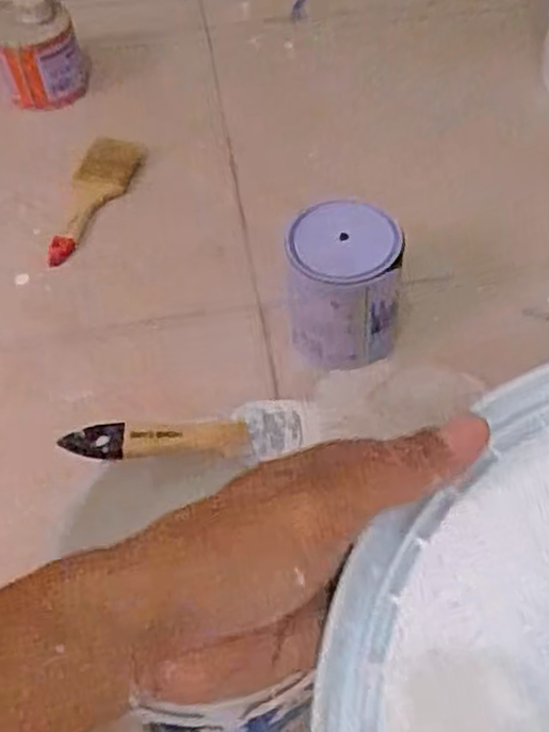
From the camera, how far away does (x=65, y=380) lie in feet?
2.661

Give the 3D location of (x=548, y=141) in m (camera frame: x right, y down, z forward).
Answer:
(0.350, -0.286, 0.991)

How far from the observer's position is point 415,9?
3.618 feet

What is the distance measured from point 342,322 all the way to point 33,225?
409mm

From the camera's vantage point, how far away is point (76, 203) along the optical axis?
3.018ft

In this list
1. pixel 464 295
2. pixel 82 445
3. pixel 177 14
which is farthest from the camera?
pixel 177 14

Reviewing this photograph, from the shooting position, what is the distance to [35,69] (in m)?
1.000

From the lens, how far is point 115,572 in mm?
265

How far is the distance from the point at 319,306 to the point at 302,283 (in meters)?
0.026

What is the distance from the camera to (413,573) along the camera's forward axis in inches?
10.91

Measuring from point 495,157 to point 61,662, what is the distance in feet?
3.127

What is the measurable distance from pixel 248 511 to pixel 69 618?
6.9 cm

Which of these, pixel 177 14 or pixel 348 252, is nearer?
pixel 348 252

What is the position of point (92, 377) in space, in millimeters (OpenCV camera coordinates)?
(-183, 11, 814)

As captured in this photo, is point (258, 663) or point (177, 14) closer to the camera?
point (258, 663)

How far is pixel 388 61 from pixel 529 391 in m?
0.944

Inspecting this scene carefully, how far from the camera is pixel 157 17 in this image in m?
1.139

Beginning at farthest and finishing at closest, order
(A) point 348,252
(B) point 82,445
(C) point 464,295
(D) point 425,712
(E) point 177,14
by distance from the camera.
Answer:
1. (E) point 177,14
2. (C) point 464,295
3. (A) point 348,252
4. (B) point 82,445
5. (D) point 425,712

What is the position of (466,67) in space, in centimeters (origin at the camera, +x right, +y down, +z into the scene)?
(27.1, -42.0, 110.4)

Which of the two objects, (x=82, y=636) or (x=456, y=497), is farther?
(x=456, y=497)

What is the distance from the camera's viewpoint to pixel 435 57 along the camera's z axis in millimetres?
1118

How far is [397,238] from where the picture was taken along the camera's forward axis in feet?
2.243

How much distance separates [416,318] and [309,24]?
0.450 metres
